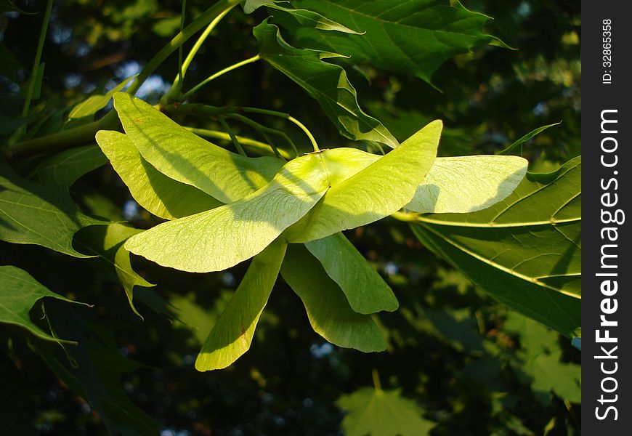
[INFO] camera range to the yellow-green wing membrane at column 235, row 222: 212 mm
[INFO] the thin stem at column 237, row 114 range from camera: 252 mm
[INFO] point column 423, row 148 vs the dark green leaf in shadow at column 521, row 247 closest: point column 423, row 148
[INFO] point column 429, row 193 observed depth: 220 mm
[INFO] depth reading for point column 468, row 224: 298 mm
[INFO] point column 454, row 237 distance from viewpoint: 304 mm
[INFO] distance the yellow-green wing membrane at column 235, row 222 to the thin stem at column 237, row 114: 48 mm
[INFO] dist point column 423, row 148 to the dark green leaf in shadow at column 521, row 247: 91 mm
